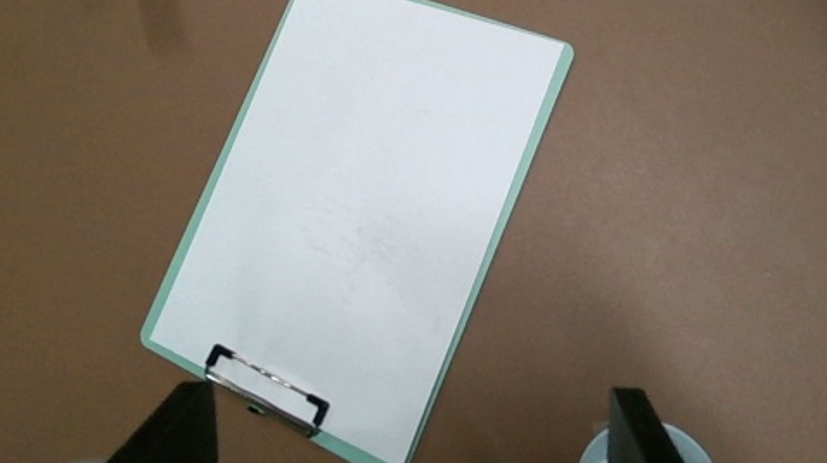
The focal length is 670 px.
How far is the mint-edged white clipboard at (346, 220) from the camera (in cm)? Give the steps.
Real size ≈ 30.0 cm
Edges: (271, 406), (435, 4)
Apparent size = √((435 − 271)² + (406 − 4)²) = 434 px
Depth = focal length × real size / apparent size = 670 × 30.0 / 434 = 46.3 cm
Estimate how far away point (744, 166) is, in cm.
41.0
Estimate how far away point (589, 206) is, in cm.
42.9
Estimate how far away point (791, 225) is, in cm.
39.6
